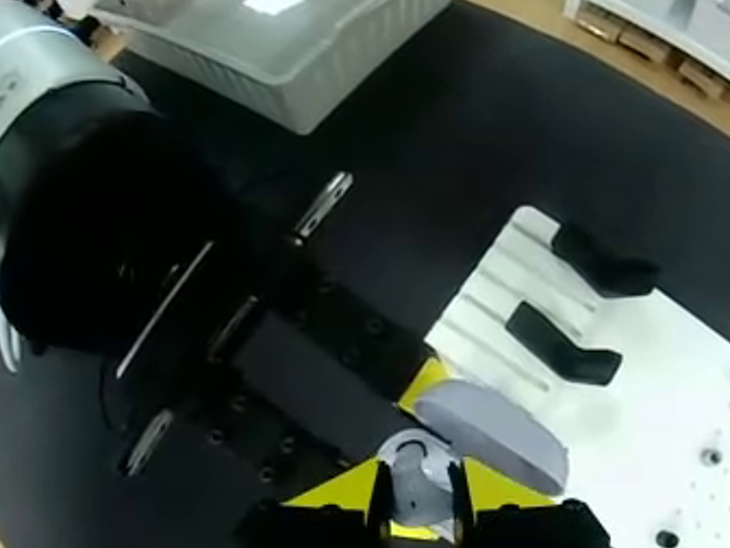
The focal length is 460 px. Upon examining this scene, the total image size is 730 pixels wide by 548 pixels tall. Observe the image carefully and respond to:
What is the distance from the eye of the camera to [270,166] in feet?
1.121

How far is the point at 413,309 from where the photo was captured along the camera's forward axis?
0.932ft

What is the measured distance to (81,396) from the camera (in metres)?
0.294

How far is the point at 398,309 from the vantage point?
0.286 m

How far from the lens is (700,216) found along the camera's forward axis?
27.6 centimetres

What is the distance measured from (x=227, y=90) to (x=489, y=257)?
0.845 ft

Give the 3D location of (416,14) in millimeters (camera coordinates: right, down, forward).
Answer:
(36, -228, 355)

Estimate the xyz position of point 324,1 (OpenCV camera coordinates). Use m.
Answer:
(-0.052, -0.285, 0.421)

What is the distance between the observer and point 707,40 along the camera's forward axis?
40.84 inches

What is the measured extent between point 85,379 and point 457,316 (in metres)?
0.277

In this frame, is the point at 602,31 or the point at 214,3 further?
the point at 602,31

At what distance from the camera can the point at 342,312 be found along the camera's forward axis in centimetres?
14.3

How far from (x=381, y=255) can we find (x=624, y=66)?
1460 millimetres

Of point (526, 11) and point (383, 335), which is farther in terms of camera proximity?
point (526, 11)

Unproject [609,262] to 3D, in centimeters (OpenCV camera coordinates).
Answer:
(14.4, -0.8, 24.5)

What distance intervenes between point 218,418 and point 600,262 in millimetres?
224

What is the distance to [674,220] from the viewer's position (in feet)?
0.913

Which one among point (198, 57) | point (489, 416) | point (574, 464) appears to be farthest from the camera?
point (198, 57)

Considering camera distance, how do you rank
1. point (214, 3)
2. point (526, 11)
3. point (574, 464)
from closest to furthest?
1. point (574, 464)
2. point (214, 3)
3. point (526, 11)

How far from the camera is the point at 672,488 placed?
211mm

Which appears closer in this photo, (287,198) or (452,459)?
(452,459)

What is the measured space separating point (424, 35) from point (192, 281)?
0.337m

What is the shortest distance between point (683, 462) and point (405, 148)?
0.289 metres
